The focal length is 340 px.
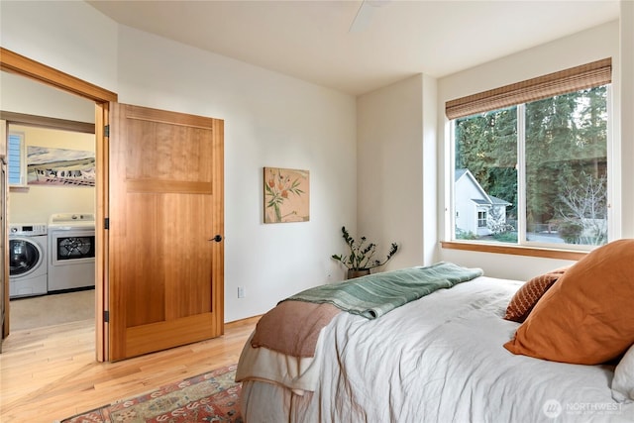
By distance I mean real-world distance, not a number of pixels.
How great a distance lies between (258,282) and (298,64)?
2.35 metres

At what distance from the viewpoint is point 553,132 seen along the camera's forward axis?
3133 mm

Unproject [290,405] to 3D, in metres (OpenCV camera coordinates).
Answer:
(-0.12, 0.87, 1.52)

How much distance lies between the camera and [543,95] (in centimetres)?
310

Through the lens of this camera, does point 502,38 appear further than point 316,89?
No

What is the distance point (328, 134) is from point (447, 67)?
152 centimetres

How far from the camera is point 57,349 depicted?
2.94 metres

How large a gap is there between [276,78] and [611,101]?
122 inches

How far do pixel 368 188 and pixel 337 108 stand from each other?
3.63 ft

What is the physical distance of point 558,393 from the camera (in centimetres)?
98

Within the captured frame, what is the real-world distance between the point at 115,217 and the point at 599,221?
3.97m

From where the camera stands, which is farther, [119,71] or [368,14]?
[119,71]

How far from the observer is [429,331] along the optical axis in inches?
55.9

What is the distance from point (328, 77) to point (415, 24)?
52.7 inches

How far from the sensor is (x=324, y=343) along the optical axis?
1500 mm

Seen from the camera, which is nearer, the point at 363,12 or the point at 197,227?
the point at 363,12

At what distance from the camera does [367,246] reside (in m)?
4.43

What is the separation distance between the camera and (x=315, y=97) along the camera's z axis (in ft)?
13.6

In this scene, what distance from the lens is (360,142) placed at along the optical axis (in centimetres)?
454

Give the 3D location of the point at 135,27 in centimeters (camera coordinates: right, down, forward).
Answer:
(-152, -154, 284)

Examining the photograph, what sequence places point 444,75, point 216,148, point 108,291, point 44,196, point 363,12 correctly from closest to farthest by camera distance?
point 363,12, point 108,291, point 216,148, point 444,75, point 44,196

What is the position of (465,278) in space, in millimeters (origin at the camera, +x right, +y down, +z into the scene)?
(999, 455, 2295)

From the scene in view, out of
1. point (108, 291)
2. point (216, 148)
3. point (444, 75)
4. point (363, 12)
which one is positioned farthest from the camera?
point (444, 75)
